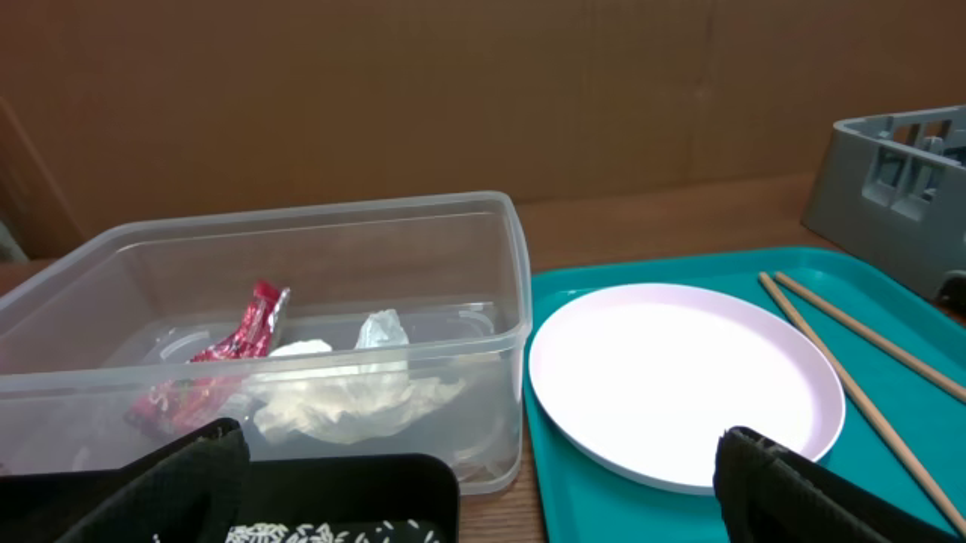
My fingers reach the teal tray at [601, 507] once I move 6.3 centimeters to the right, 15.4 centimeters down and 10.8 centimeters forward.
Relative to the jaws, the side-to-side position of the white plate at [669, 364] is 12.9 centimeters to the right.
The approach depth from the fingertips to the red wrapper is about 11.3 centimeters.
Laterally, the red wrapper lies away from the gripper tips by 14.8 centimeters to the left.
